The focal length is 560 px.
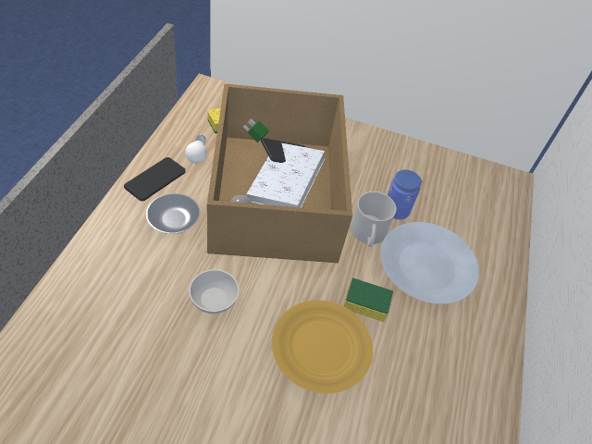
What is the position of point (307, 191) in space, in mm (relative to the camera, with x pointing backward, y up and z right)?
(-1335, 74, 28)

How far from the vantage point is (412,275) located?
1.284 meters

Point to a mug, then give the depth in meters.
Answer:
(375, 210), 1.370 meters

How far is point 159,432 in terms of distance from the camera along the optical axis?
1.001m

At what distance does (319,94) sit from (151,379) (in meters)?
0.782

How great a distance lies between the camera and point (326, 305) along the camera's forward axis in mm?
1195

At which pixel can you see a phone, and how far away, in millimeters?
(154, 178), 1375 millimeters

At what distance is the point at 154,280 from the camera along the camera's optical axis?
47.24 inches

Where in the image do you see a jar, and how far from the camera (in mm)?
[404,192], 1316 mm

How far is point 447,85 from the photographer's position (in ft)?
5.163

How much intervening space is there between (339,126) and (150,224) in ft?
1.655

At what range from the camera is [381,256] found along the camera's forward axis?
1.283 metres

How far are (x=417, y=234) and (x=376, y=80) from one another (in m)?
0.529

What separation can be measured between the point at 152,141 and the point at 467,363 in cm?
94.3

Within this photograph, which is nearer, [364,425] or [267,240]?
[364,425]

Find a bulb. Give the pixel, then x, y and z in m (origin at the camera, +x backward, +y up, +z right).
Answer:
(196, 150), at (-1.396, 0.179, -0.249)

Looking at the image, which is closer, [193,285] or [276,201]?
[193,285]

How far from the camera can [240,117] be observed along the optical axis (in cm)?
145.3

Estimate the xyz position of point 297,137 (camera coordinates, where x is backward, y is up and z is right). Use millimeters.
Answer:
(-1506, 229, 4)

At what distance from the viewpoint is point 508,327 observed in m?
1.228

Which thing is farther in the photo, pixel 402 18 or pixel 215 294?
pixel 402 18
